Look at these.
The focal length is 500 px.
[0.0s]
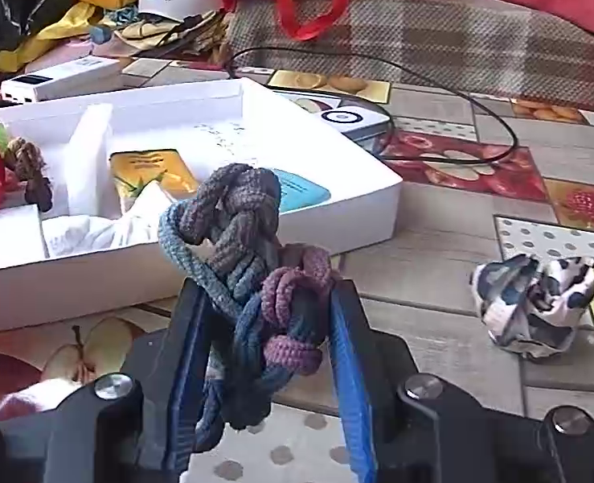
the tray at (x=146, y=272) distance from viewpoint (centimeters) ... 23.7
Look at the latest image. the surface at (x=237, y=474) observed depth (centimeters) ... 17.4
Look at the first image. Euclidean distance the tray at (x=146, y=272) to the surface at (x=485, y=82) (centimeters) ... 62.6
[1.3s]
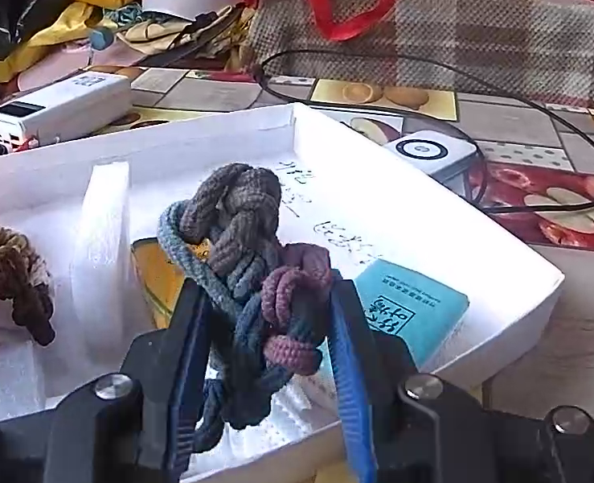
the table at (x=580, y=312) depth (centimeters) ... 23.9
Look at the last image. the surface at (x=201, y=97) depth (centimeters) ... 50.9
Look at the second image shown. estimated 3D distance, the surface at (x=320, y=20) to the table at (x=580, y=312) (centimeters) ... 51.0
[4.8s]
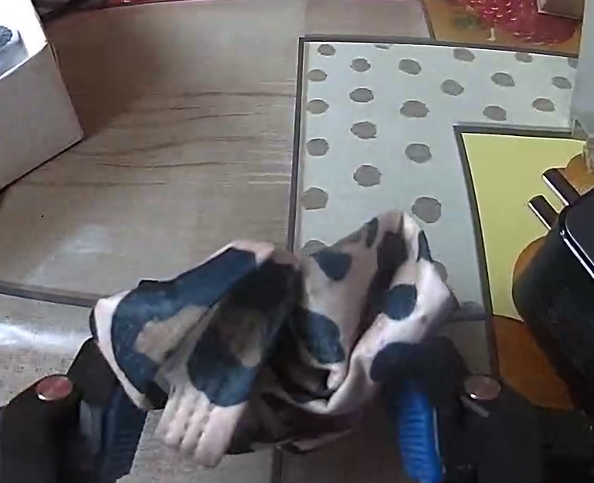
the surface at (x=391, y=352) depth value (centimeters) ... 7.0
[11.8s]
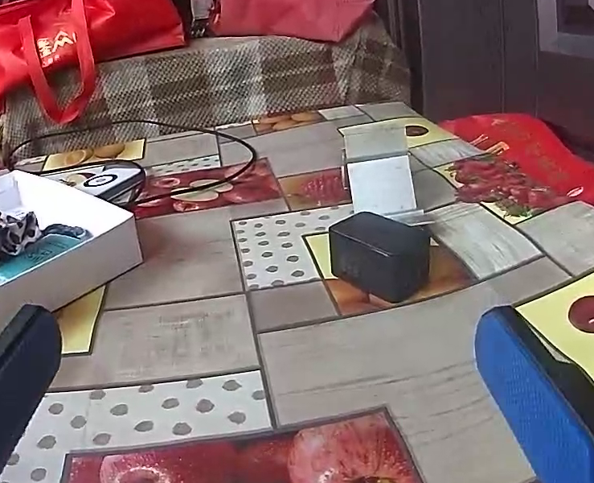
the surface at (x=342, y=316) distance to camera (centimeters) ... 31.0
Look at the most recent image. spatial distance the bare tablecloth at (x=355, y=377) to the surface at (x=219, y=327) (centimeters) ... 9.6
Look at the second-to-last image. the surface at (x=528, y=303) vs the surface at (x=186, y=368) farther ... surface at (x=528, y=303)
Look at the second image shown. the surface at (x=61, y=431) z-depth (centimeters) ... 6.7
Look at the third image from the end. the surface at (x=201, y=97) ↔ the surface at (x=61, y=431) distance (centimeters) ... 48.3
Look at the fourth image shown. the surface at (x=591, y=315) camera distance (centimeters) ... 26.3
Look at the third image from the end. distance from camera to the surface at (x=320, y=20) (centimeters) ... 60.7
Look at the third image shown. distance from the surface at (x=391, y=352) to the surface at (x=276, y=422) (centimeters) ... 2.3
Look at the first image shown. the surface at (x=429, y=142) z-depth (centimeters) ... 47.2
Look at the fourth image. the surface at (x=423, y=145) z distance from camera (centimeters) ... 55.8
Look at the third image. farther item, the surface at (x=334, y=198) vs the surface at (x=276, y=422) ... surface at (x=334, y=198)
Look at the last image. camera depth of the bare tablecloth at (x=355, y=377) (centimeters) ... 25.9
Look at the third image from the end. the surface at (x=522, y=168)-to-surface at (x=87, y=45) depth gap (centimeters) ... 39.6
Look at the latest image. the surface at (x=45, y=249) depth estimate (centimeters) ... 34.4
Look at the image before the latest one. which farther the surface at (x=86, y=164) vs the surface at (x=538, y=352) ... surface at (x=86, y=164)
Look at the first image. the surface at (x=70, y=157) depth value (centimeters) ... 28.1
